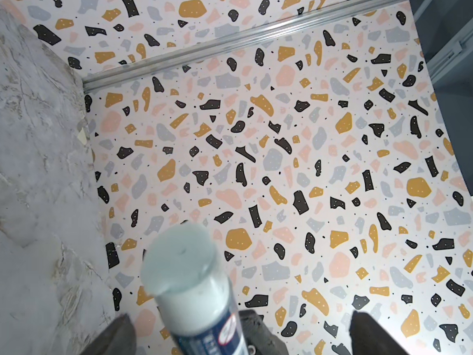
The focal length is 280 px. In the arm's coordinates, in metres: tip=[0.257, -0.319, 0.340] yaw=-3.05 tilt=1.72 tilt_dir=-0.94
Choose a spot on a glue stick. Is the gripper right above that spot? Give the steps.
Glue stick: pixel (220, 351)
Spot straight below the gripper: (224, 341)
Error right in the picture ≈ 0.003 m
Error up in the picture ≈ 0.003 m
Picture right, in the arm's axes = (cos(yaw), sin(yaw)) = (cos(-3.05), sin(-3.05)) = (-0.996, -0.091)
Picture up, in the arm's axes = (-sin(yaw), cos(yaw)) = (0.091, -0.996)
Move = error right × picture right + error up × picture up = 0.003 × (-0.996, -0.091) + 0.003 × (0.091, -0.996) = (-0.003, -0.003) m
Target = tip + move = (0.257, -0.319) + (-0.003, -0.003) = (0.254, -0.322) m
Length of the move = √((-0.003)² + (-0.003)²) = 0.004 m
Lined up (within 0.02 m)? 0.004 < 0.02, so yes
